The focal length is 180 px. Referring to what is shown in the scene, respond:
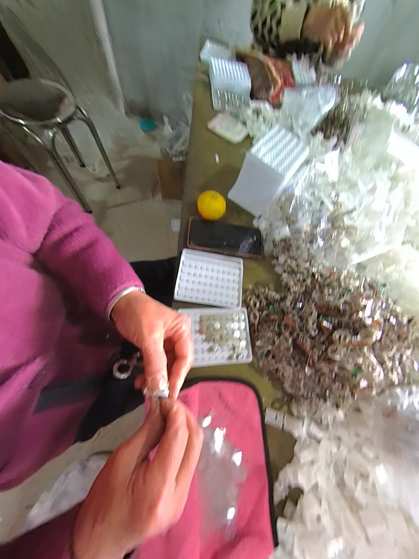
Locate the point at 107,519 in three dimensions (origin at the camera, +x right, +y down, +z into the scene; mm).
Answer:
(-80, 189, 141)

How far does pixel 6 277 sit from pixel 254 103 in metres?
0.805

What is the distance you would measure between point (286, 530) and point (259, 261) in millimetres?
411

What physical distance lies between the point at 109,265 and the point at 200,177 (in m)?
0.345

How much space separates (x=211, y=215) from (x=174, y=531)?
1.643 ft

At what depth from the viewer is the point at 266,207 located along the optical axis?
41.3 centimetres

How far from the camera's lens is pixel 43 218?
0.240m

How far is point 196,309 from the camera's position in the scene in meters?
0.329

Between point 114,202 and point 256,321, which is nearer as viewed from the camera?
point 256,321

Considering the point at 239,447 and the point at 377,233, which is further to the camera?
the point at 377,233

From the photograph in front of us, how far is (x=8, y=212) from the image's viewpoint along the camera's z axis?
19.7 centimetres

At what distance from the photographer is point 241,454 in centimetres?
27.8

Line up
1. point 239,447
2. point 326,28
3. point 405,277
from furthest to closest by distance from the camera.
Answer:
point 326,28
point 405,277
point 239,447

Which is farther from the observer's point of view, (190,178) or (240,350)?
(190,178)

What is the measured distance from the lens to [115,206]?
1.240m

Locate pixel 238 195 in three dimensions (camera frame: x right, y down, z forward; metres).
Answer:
(0.068, -0.198, 0.426)

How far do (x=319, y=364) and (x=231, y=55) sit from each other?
98.1 centimetres

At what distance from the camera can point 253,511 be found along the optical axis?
258mm

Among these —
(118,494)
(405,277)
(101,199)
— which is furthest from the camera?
(101,199)

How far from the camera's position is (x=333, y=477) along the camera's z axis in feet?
0.881

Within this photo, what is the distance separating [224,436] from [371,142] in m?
0.798

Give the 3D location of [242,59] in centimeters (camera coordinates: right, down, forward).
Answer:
(11.1, -73.7, 60.2)

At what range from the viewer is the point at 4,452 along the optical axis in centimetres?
21.2
